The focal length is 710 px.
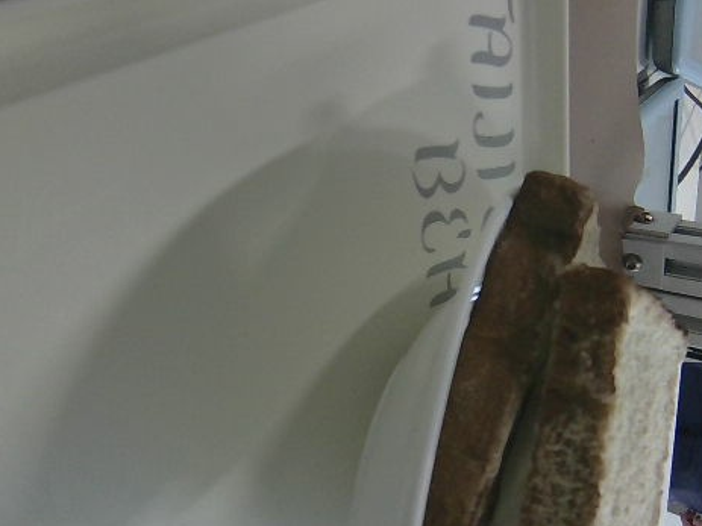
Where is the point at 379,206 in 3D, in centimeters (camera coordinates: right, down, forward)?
(0.8, -1.5, 19.4)

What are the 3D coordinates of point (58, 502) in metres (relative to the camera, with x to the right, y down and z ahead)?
(-0.053, 0.044, 0.127)

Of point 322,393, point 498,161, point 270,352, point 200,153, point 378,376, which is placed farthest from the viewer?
point 498,161

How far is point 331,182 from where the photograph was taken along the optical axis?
6.88 inches

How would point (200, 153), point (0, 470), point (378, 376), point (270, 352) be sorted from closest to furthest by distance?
point (0, 470), point (200, 153), point (270, 352), point (378, 376)

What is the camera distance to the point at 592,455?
0.135 m

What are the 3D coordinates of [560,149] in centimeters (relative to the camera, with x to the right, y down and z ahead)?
(7.8, -4.3, 26.6)

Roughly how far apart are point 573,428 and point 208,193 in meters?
0.086

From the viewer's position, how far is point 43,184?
0.372 feet

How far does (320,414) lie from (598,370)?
7.8 centimetres

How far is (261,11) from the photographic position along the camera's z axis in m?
0.144

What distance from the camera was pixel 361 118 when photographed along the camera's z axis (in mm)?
180

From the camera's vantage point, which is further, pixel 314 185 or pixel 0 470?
pixel 314 185

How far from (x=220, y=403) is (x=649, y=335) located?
94mm

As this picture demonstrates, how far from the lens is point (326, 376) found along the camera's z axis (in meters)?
0.188

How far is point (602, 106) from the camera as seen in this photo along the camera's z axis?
324mm

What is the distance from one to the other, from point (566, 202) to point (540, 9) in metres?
0.114

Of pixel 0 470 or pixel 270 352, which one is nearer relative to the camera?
pixel 0 470

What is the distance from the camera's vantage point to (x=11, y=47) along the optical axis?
0.100 metres

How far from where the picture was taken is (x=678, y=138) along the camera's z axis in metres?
0.787

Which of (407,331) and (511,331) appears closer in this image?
(511,331)

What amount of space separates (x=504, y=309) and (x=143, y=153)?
0.080 meters

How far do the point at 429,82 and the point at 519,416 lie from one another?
0.337 feet
